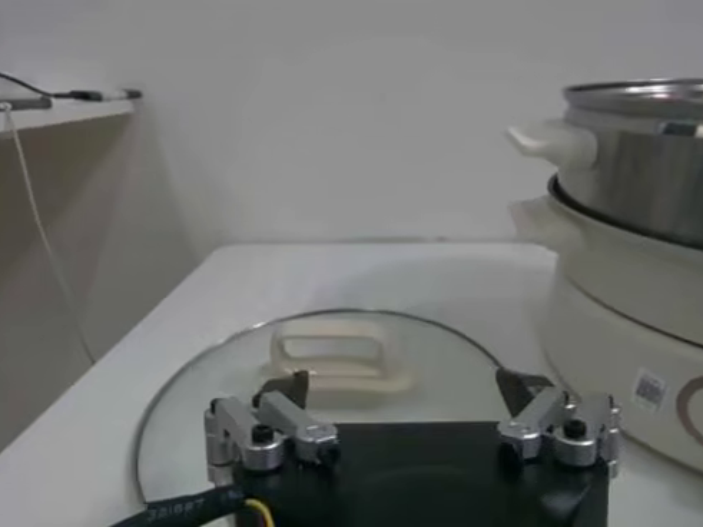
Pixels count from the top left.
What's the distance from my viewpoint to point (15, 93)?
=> ~0.520 m.
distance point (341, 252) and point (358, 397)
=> ~0.316 m.
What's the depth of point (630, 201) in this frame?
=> ~0.261 m.
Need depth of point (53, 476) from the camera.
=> ~0.317 m.
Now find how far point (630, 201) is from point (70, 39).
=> ~0.701 m.
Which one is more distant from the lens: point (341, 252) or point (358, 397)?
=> Point (341, 252).
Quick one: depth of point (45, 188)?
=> ~0.718 m.
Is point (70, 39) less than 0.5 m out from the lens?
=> No.
